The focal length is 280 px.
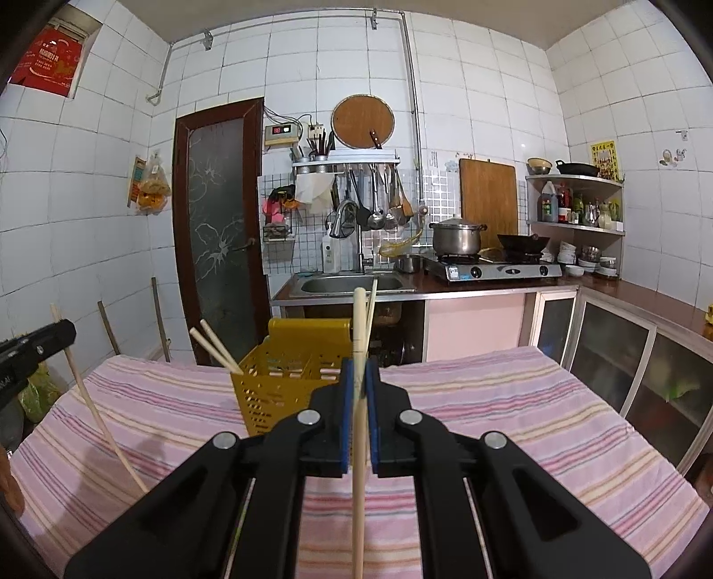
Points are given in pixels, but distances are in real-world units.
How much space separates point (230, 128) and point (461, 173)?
146.4 centimetres

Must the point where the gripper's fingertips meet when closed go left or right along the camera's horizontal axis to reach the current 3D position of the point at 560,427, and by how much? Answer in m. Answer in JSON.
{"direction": "right", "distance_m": 0.291}

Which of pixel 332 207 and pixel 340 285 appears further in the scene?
pixel 332 207

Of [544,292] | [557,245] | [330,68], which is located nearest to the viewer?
[544,292]

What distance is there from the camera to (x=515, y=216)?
155.5 centimetres

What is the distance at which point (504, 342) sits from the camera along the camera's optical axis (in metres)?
1.227

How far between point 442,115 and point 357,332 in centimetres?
178.8

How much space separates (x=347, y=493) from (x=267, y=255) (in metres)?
1.480

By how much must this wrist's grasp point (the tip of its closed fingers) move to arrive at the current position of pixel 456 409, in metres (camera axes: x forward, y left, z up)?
(0.240, -0.149, -0.141)

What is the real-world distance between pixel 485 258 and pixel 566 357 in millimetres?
767

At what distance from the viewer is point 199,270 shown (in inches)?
61.85

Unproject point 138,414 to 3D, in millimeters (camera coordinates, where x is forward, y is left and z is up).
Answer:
(323, 374, -210)

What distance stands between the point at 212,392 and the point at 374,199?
127.4 centimetres

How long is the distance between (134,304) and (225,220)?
0.819 metres

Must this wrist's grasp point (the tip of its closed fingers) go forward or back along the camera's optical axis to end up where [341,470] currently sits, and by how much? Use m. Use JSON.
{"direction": "back", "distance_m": 0.064}

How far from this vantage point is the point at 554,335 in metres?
1.181

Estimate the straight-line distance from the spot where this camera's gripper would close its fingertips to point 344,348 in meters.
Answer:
0.209

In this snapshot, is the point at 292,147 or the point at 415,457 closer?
the point at 415,457

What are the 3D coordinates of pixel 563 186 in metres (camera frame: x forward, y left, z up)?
(1.367, -1.393, 0.716)

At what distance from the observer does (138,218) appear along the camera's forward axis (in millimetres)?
1337

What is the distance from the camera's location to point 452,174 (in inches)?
59.12

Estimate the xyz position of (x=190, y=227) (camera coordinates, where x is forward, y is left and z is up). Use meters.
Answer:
(1.497, 1.067, 0.416)

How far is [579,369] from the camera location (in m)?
1.123

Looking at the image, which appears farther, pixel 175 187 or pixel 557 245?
pixel 557 245

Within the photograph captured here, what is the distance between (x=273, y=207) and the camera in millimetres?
1450

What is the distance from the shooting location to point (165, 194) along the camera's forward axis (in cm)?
138.9

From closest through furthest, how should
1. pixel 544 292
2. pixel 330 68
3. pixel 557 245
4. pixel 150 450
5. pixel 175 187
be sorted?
1. pixel 150 450
2. pixel 544 292
3. pixel 330 68
4. pixel 175 187
5. pixel 557 245
